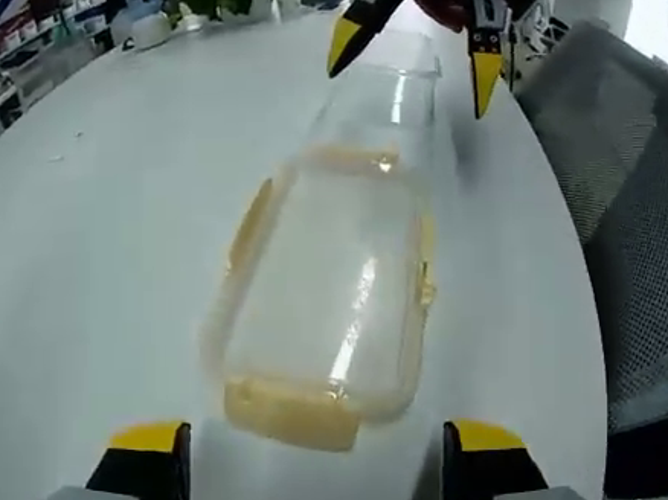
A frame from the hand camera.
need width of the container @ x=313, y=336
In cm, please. Best guess: 11.7cm.
